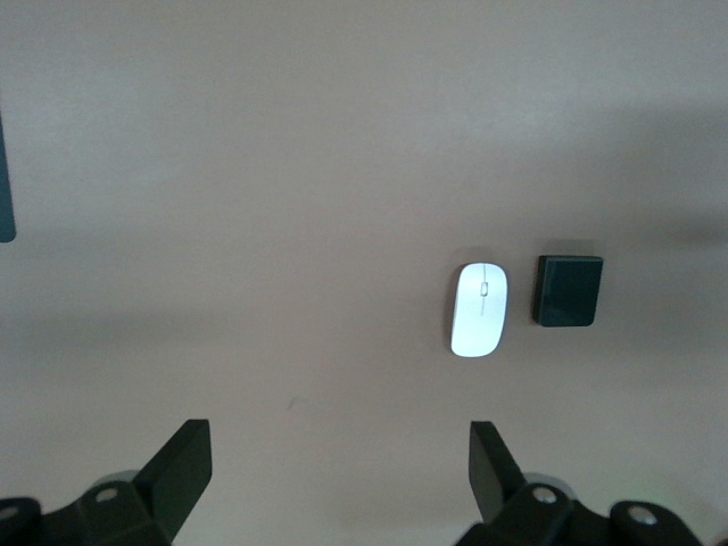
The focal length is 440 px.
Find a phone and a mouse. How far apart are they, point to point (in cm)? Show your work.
Phone: at (567, 292), depth ≈ 51.7 cm
Mouse: at (479, 308), depth ≈ 49.2 cm
Offset across the image ≈ 11.1 cm
Depth offset = 51.7 - 49.2 = 2.5 cm
Total distance = sqrt(offset across the image^2 + depth offset^2) = sqrt(11.1^2 + 2.5^2) = 11.4 cm
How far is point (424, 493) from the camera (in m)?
0.570
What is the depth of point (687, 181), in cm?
51.7
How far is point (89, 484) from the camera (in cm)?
50.8
